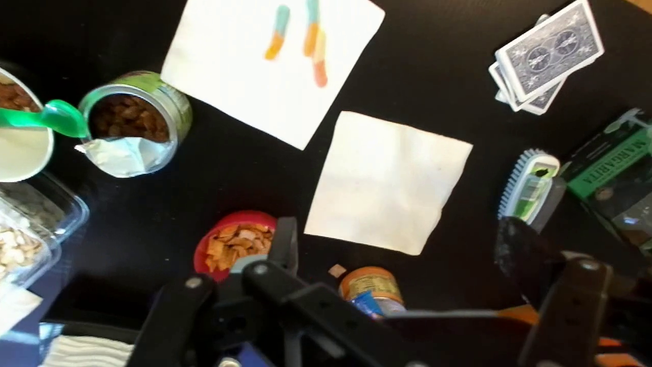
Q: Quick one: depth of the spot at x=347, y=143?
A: approximately 433 millimeters
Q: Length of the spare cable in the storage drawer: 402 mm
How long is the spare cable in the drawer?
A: 402 mm
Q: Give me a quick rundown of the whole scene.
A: A dark tabletop seen from above, with two white napkins in the middle, one of them holding gummy worms. Around them are an open can of brown pieces, a red bowl of flakes, a brush, some playing cards and a green and black package. Dark gripper parts stick in along the bottom edge.
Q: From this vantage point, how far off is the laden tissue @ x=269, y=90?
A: approximately 397 millimeters
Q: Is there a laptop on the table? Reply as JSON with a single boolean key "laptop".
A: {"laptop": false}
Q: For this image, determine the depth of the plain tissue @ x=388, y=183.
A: approximately 463 millimeters
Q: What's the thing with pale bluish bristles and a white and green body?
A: a brush
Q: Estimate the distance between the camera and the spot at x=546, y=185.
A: approximately 433 millimeters
